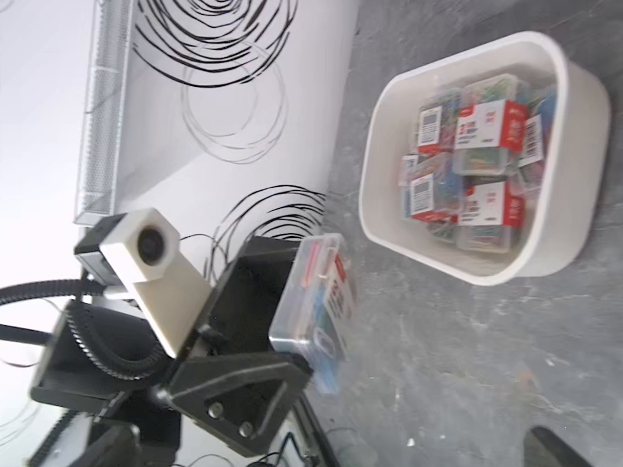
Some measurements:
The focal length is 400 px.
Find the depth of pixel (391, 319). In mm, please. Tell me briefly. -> 487 mm, roughly.
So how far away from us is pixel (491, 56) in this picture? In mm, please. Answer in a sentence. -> It's 285 mm away.
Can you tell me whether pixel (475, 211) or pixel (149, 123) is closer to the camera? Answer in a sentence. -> I'd say pixel (475, 211).
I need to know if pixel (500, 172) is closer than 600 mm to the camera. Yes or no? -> Yes.
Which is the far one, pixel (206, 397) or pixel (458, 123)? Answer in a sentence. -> That's pixel (458, 123).
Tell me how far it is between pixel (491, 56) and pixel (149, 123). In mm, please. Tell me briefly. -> Around 578 mm, point to point.
